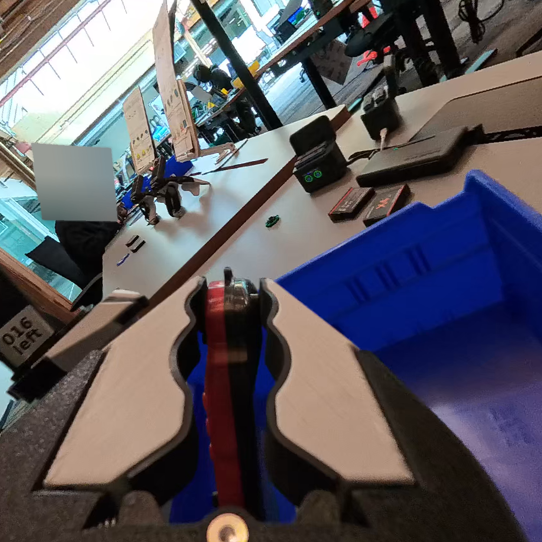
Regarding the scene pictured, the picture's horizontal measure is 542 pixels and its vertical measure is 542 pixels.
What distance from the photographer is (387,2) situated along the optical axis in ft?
6.773

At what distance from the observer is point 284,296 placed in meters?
0.120

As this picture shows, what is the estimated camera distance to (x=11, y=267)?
1.558m

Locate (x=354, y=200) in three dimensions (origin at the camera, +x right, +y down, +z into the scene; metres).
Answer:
(0.109, -0.091, 0.510)

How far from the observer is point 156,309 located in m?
0.107

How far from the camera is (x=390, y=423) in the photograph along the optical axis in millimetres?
74

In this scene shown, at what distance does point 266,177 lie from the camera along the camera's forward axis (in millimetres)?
830

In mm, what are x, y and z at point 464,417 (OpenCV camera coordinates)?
(120, 94, 222)

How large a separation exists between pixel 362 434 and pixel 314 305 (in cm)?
22.0

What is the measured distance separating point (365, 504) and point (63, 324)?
76.12 inches

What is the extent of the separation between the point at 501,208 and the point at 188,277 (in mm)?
625

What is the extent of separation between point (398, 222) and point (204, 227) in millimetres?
671

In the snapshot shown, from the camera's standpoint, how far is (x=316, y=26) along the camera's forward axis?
227.2 centimetres

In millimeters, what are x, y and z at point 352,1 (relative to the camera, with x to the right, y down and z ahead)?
(405, -1387, 2092)

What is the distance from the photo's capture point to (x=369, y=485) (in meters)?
0.061

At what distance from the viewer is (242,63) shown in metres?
1.549

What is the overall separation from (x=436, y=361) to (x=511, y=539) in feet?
0.739
